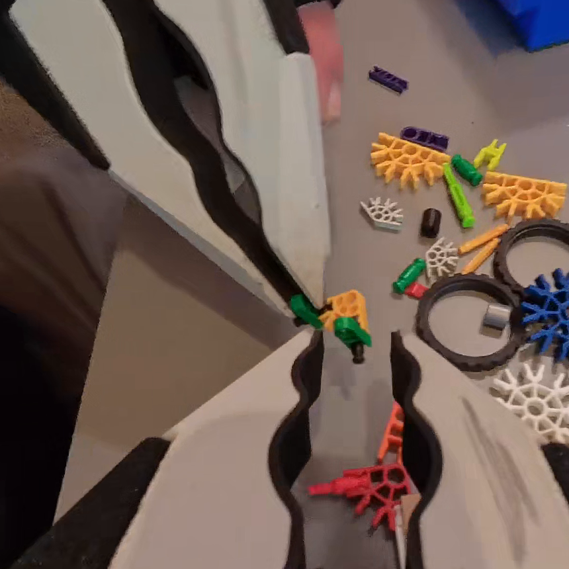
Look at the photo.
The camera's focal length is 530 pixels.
* **pixel x=303, y=81 depth from viewpoint:** 14 centimetres
* **pixel x=20, y=76 range from camera:** 17 centimetres
* **Euclidean pixel x=245, y=40–pixel x=498, y=274:** 14 centimetres
* **distance camera to pixel x=198, y=434:** 10 centimetres
* **estimated depth of pixel x=245, y=40:** 14 centimetres
